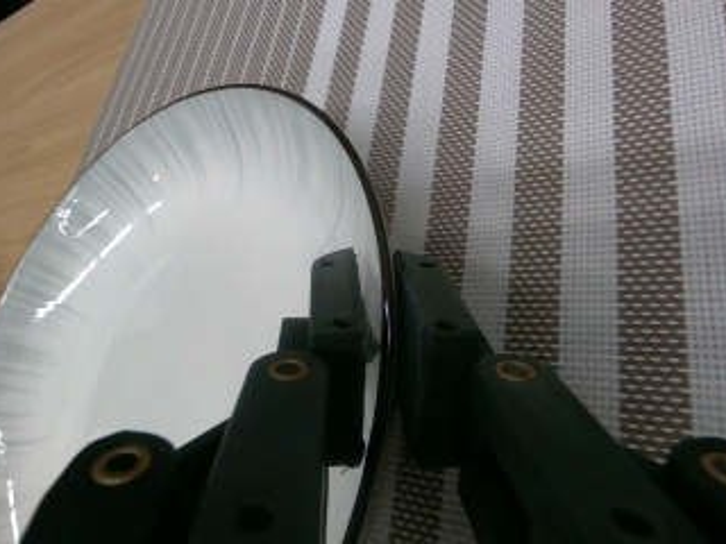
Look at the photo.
[request] What's the camera's distance to the surface at x=677, y=440, in metres? A rough figure will do. Number only.
[reply] 0.10
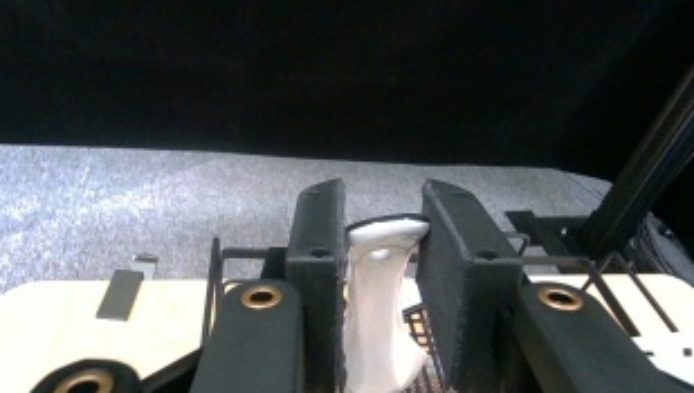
[request] What's the camera's distance to the surface at x=414, y=30, in metres? A rough figure will do. Number only.
[reply] 1.09
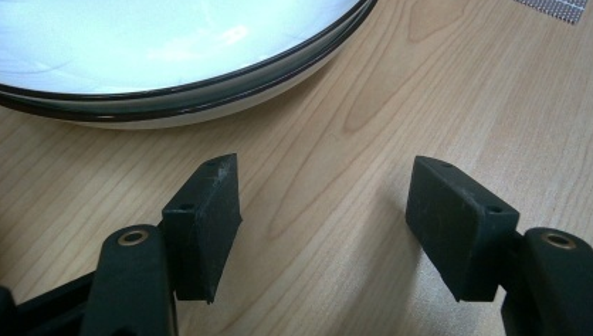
[request] What's the camera's distance to the plate at pixel x=172, y=63, in metres? A rough figure will do. Number only.
[reply] 0.12
